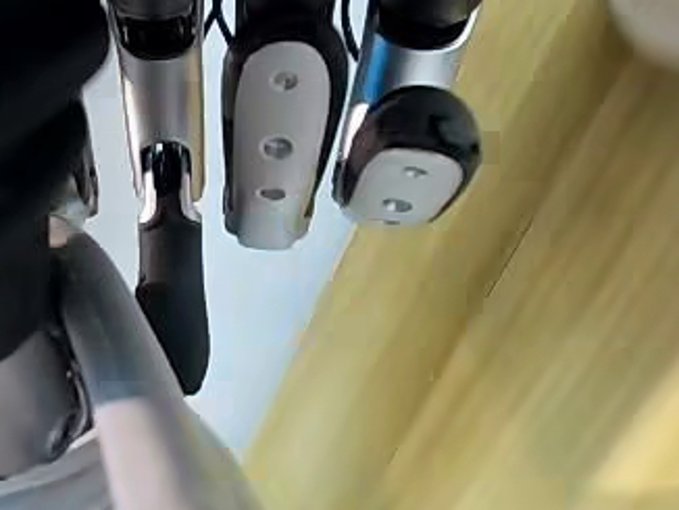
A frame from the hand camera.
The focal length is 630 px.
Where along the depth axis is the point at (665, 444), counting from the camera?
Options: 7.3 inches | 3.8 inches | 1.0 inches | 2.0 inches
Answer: 7.3 inches
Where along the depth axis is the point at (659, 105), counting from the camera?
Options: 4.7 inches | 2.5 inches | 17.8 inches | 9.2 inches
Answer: 9.2 inches
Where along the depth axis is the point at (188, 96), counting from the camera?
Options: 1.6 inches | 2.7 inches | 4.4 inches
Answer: 4.4 inches
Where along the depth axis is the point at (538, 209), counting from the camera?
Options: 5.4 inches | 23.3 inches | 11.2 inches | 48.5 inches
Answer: 11.2 inches
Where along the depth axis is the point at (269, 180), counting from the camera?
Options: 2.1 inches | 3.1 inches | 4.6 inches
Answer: 4.6 inches
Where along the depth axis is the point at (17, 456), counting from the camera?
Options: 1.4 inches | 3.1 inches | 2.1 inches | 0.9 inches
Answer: 3.1 inches
